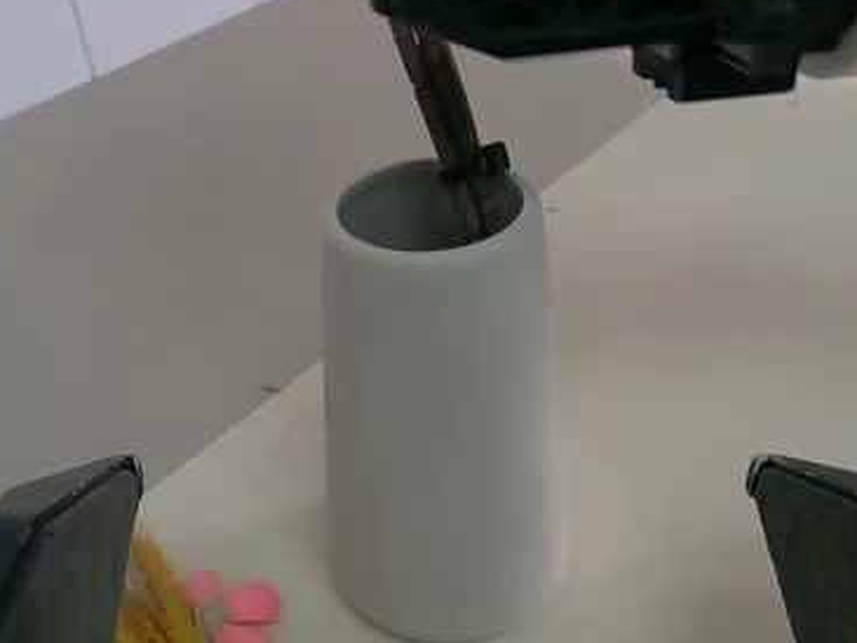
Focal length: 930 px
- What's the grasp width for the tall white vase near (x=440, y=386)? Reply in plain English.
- Probably around 64 millimeters.
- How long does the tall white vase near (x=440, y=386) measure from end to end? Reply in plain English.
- I'd say 144 millimeters.
